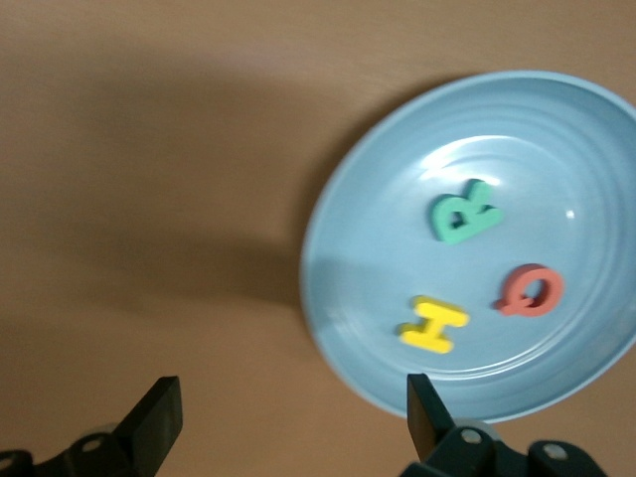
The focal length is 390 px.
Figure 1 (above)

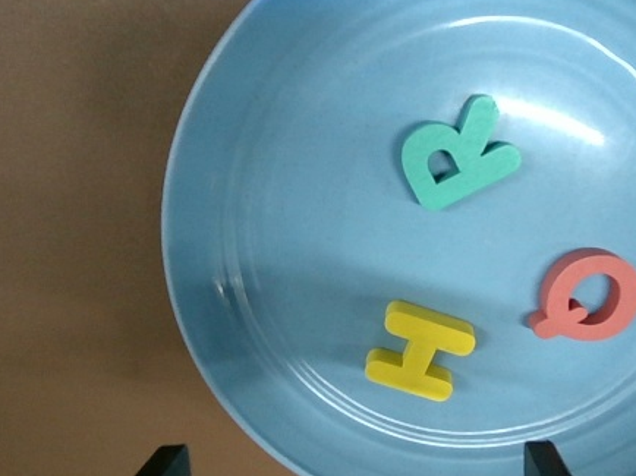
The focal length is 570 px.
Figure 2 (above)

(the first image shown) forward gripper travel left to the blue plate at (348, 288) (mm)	56
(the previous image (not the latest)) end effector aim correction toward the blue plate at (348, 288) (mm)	right: 27, then up: 26
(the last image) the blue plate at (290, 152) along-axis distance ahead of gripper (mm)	20
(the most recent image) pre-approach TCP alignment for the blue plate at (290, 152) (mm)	left: 21, then up: 86
